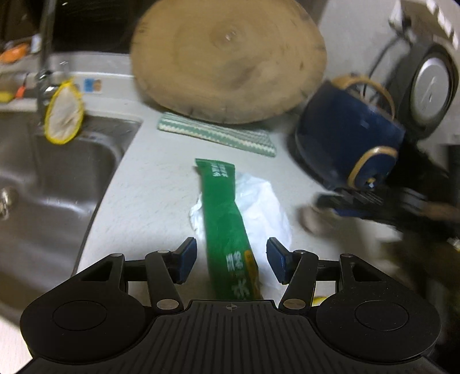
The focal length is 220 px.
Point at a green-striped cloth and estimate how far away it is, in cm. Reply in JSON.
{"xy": [218, 135], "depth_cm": 39.0}
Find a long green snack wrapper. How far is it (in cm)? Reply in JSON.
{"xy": [227, 223], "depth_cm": 21.5}
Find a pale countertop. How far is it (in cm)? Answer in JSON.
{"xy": [150, 186], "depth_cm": 26.7}
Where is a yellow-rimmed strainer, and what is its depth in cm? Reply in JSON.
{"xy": [63, 115], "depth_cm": 29.9}
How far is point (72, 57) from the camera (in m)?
0.34
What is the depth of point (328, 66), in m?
0.43
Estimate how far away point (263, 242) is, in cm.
23.5
